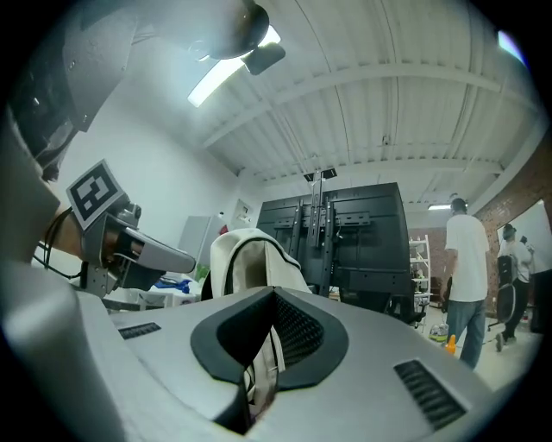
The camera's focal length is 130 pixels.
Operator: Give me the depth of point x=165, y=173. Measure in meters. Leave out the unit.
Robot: 1.576
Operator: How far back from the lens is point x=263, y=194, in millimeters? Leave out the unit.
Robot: 3302
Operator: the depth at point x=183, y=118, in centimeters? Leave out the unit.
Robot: 166.9
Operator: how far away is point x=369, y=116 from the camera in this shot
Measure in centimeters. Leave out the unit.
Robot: 132.7
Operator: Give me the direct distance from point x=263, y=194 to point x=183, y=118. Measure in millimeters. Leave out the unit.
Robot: 2397
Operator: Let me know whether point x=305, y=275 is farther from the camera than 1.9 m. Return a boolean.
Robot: False
